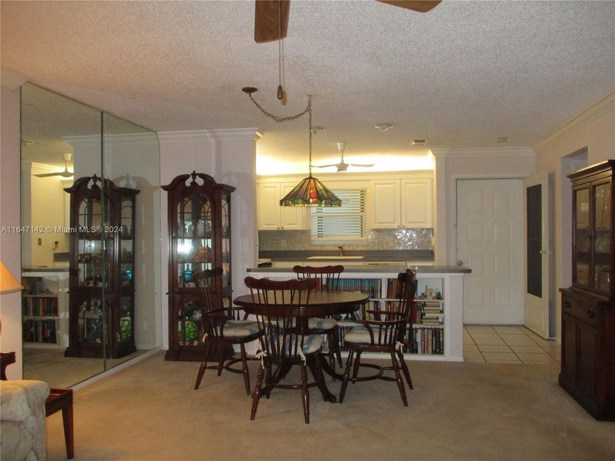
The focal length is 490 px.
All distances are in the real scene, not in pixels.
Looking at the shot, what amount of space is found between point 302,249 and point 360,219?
1.11 m

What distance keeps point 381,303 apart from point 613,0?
11.0 ft

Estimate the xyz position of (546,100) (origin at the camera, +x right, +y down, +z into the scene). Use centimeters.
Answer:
(206, -112, 423)

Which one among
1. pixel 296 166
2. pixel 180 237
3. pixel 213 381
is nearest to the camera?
pixel 213 381

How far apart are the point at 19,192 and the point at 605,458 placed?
412 cm

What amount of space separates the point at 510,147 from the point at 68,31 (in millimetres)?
5481

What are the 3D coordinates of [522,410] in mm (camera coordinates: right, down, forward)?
(1560, 1309, 3564)

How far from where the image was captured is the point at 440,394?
392cm

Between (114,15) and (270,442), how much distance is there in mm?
2613

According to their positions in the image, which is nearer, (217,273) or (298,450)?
(298,450)

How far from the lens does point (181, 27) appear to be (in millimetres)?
2750

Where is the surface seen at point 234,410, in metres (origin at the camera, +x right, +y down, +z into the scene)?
(-0.53, 1.32, 3.61)

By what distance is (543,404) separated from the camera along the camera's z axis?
3674 millimetres

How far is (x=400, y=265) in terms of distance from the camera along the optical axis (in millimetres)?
6602

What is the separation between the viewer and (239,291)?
17.5 ft

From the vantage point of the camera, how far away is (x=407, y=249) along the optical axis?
811cm

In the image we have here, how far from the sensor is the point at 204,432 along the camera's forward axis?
126 inches

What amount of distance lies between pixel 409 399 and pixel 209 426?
1.54 meters

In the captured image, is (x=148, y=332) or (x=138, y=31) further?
(x=148, y=332)

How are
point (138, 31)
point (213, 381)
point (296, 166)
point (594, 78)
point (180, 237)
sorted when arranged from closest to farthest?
point (138, 31), point (594, 78), point (213, 381), point (180, 237), point (296, 166)

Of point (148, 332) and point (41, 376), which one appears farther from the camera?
point (148, 332)

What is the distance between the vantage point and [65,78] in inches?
141

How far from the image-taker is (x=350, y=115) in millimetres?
4742
